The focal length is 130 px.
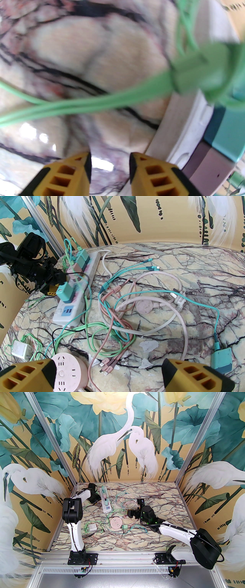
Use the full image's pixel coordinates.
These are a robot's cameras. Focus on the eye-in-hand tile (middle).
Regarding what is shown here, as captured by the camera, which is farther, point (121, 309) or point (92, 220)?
point (92, 220)

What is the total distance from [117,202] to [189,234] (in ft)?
0.96

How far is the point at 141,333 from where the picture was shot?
0.23 metres

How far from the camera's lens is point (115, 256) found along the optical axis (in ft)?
1.50

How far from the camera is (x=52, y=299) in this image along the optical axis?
1.445ft

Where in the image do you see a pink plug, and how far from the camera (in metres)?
(75,269), 0.399 metres

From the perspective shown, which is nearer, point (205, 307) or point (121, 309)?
point (205, 307)

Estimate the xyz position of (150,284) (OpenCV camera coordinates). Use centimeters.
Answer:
(10.1, -2.8, 31.5)

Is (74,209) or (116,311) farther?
(74,209)

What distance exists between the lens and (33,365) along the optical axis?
0.217 ft

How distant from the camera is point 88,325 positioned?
0.30 metres

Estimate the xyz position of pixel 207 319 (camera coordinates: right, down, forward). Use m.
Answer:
(0.198, 0.048, 0.198)

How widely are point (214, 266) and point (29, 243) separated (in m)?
0.54

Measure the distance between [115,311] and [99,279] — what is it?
0.14 metres

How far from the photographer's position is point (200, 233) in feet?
1.08

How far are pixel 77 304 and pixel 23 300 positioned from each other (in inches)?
18.49

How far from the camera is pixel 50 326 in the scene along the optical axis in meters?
0.35

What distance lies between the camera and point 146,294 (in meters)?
0.30
